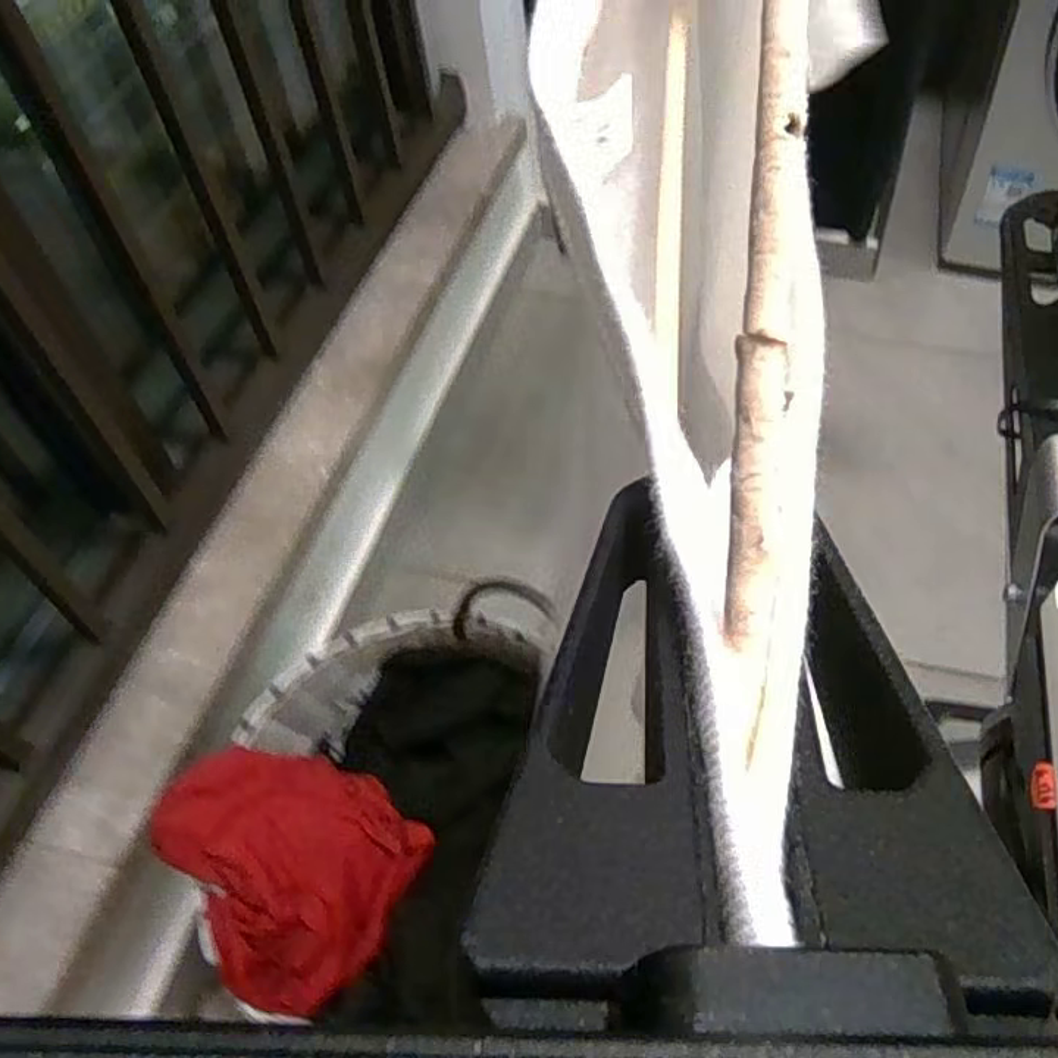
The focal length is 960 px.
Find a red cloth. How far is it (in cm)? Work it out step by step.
Location: (278, 828)
Endpoints: (186, 772), (374, 954)
Apparent size = sqrt((374 - 186)**2 + (954 - 772)**2) = 262 px
True size ~ 19.7 cm
Depth = focal length * true size / apparent size = 960 * 19.7 / 262 = 72.2 cm
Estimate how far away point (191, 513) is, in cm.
96.0
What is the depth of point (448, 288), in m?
1.29
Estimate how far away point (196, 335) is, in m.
0.96
